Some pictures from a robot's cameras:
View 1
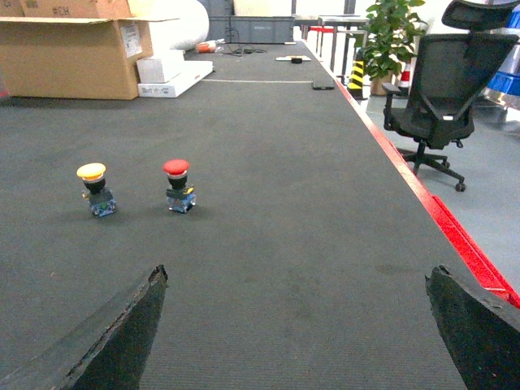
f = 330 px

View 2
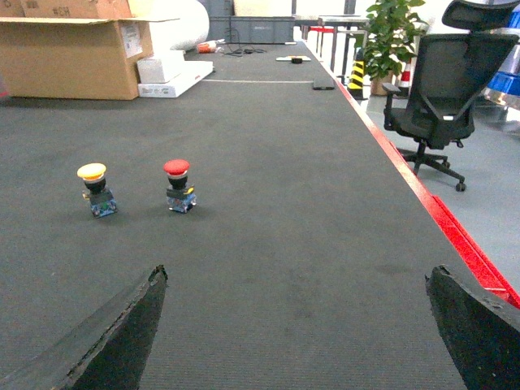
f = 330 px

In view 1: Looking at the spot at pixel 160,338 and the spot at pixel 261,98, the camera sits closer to the spot at pixel 160,338.
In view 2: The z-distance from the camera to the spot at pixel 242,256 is 43.4 centimeters.
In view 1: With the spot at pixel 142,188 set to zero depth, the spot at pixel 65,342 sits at -52.1 centimeters.
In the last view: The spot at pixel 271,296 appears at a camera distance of 37.6 centimeters.
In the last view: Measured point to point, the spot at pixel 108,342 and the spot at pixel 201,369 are 26.7 centimeters apart.
